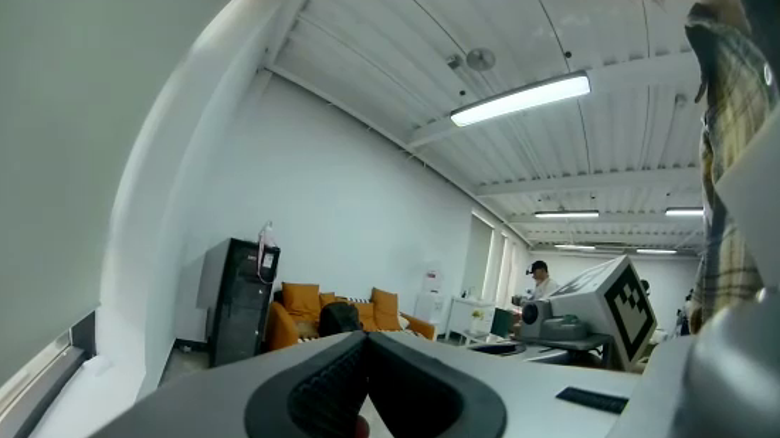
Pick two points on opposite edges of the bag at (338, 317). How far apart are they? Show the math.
Physical size: about 33.2 cm
Edge pixels: (319, 320), (360, 314)
Apparent size = sqrt((360 - 319)^2 + (320 - 314)^2) = 41 px
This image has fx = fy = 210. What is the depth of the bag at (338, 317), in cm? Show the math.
Distance = focal length * physical size / apparent size = 210 * 33.2 / 41 = 170.0 cm
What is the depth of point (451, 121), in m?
2.08
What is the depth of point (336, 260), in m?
2.18
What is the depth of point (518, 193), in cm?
295.8
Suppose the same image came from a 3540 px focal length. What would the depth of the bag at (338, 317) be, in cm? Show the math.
Distance = focal length * physical size / apparent size = 3540 * 33.2 / 41 = 2866.5 cm
